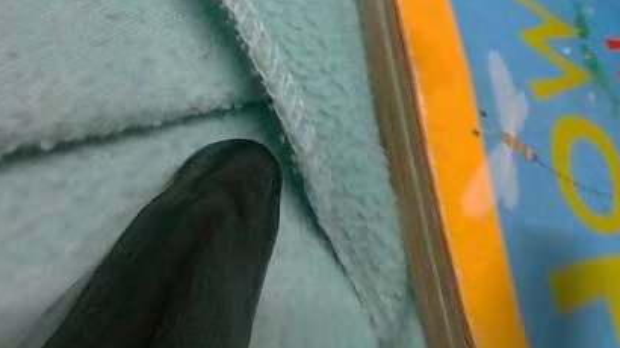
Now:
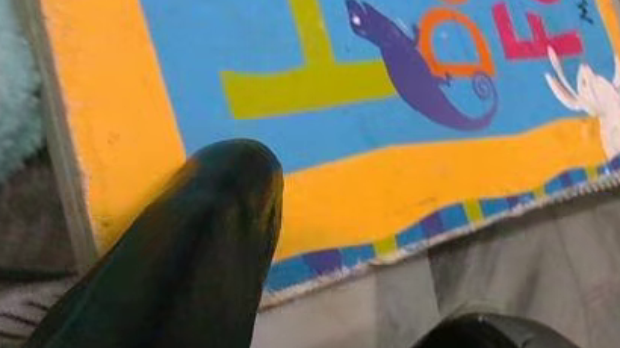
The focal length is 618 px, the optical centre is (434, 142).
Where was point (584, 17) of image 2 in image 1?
out of view
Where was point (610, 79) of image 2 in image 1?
out of view
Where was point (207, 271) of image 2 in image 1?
on the gripper
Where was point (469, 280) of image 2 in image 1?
out of view
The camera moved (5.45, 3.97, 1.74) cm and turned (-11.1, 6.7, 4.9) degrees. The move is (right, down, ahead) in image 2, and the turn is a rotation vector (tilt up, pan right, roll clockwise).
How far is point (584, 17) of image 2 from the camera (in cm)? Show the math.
Match in image 1: out of view, so can't triangulate
Depth: about 21.8 cm
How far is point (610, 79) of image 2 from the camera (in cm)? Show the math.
Match in image 1: out of view, so can't triangulate
Depth: about 22.0 cm
